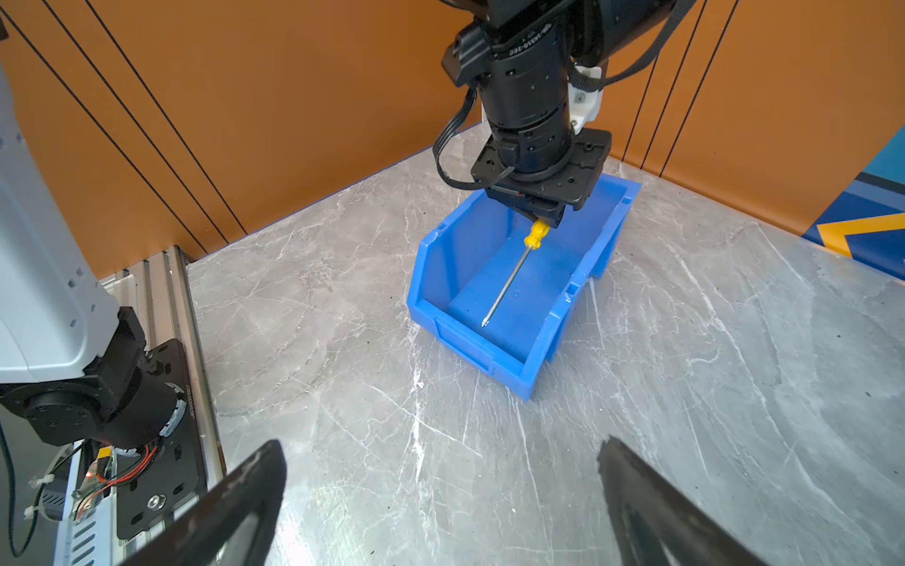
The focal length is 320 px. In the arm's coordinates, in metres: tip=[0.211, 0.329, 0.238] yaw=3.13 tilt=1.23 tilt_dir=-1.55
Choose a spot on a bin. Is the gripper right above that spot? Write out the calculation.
Bin: pixel (477, 354)
Where the gripper would land: (468, 541)
Gap right in the picture ≈ 0.019 m
Gap up in the picture ≈ 0.136 m
Picture right, in the arm's axes = (cos(yaw), sin(yaw)) = (cos(3.13), sin(3.13)) = (-1.000, 0.012)
Picture up, in the arm's axes = (-sin(yaw), cos(yaw)) = (-0.012, -1.000)
Move = gap right × picture right + gap up × picture up = 0.019 × (-1.000, 0.012) + 0.136 × (-0.012, -1.000) = (-0.021, -0.136) m
New position = tip + move = (0.211, 0.329) + (-0.021, -0.136) = (0.190, 0.193) m
Distance to move = √((-0.021)² + (-0.136)²) = 0.138 m
Lined up (within 0.02 m)? 0.138 ≥ 0.02, so no
